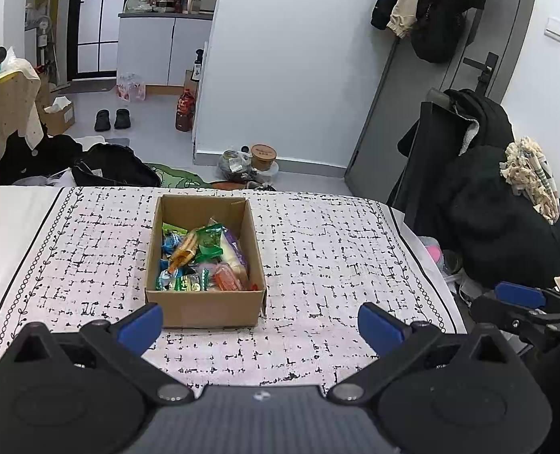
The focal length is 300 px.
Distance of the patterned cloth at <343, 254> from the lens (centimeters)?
58.4 cm.

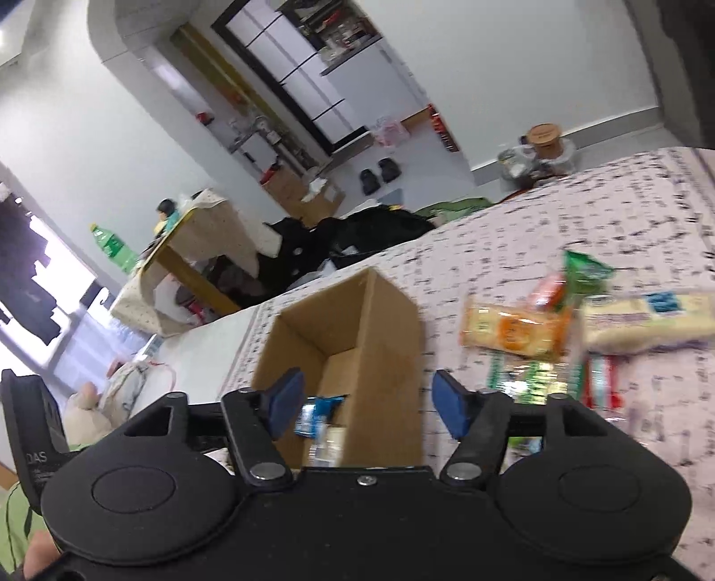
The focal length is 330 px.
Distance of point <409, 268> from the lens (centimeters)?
44.9 cm.

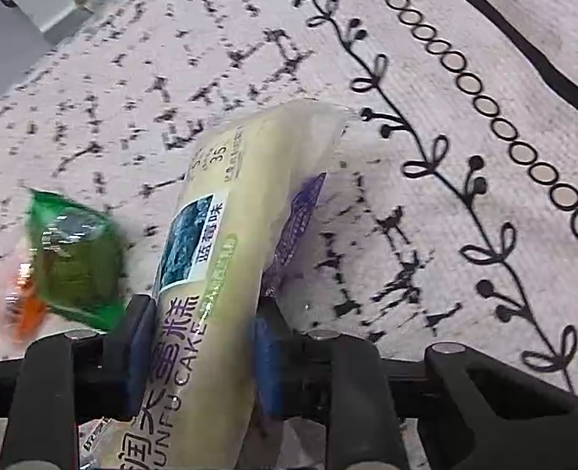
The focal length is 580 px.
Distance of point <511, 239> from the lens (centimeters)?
16.5 cm.

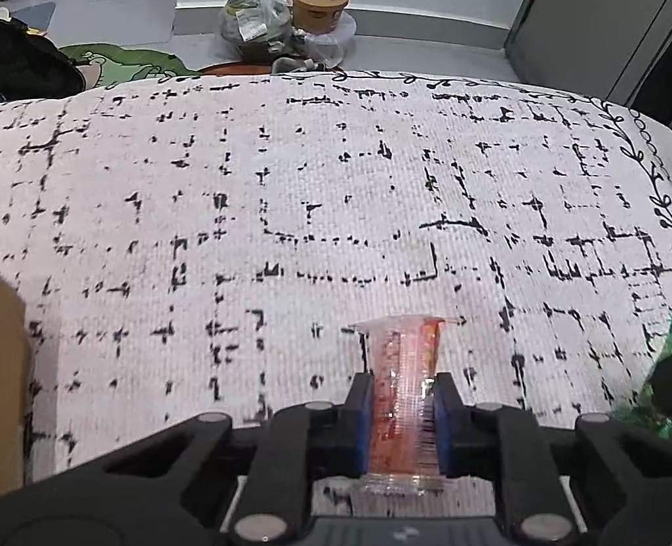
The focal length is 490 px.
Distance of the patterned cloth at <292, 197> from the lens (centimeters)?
22.5 cm.

